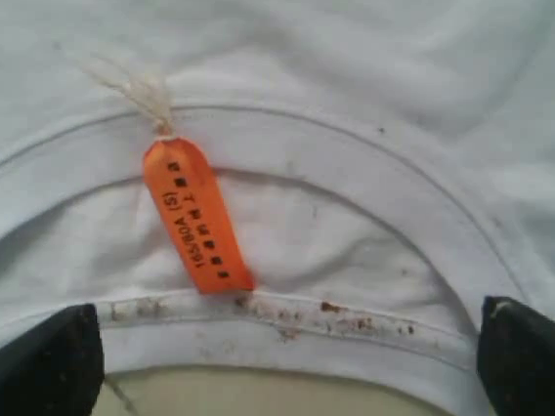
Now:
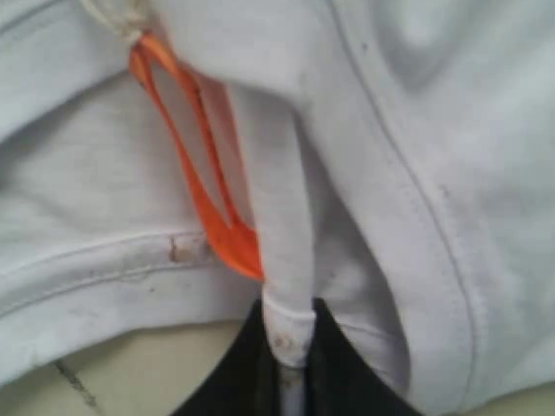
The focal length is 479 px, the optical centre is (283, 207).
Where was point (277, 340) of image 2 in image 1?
moved
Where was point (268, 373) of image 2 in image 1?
on the gripper
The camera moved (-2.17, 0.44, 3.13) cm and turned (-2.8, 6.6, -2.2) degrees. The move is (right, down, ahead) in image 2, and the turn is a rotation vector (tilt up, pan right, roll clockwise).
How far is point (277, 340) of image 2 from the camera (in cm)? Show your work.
Same point in image 1: it moved, so can't triangulate
Depth by eye ≈ 9.4 cm
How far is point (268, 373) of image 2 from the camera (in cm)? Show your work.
Same point in image 1: it moves with the camera, so can't triangulate
Depth by eye ≈ 8.3 cm
